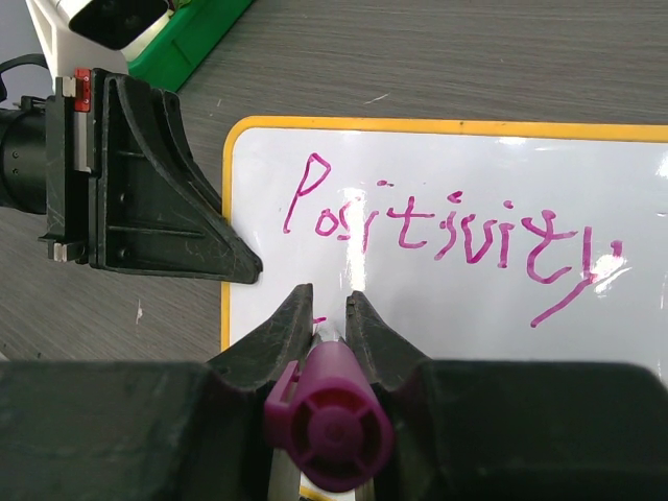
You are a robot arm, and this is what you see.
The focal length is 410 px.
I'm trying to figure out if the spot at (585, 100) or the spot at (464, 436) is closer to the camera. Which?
The spot at (464, 436).
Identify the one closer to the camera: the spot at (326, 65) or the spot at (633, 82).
The spot at (633, 82).
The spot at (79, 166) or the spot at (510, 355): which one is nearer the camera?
The spot at (510, 355).
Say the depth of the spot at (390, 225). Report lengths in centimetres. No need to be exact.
19 cm.
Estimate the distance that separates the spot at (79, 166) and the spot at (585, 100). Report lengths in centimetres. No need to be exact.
35 cm.
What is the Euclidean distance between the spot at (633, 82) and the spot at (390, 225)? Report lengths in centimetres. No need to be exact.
26 cm.
